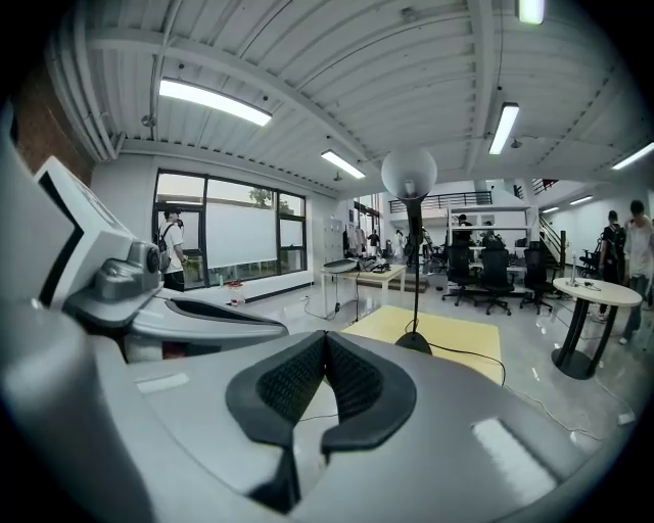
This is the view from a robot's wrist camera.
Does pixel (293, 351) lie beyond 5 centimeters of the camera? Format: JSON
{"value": true}

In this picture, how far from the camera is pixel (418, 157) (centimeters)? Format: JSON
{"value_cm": 35.2}

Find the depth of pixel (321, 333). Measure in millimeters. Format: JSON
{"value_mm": 101}

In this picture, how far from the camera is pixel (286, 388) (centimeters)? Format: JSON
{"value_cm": 6.7}

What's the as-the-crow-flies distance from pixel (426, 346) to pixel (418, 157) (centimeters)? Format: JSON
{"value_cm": 58.5}

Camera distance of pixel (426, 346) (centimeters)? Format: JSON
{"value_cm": 42.6}

